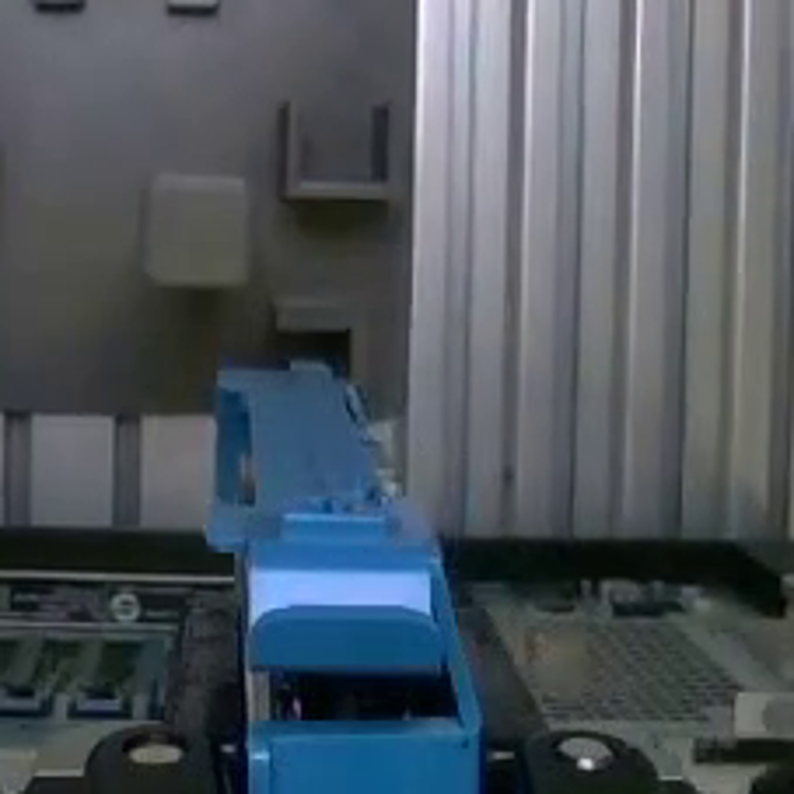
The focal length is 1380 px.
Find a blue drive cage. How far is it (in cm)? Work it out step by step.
Pixel: (362, 690)
Endpoints: (244, 707), (470, 678)
Span in pixels = √((470 - 244)² + (707 - 678)²) = 228 px
Real span ≈ 2.0 cm
Depth = focal length × real span / span in pixels = 1380 × 2.0 / 228 = 12.1 cm
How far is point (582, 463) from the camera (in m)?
0.50
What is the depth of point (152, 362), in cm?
48.5
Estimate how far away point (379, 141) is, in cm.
48.4
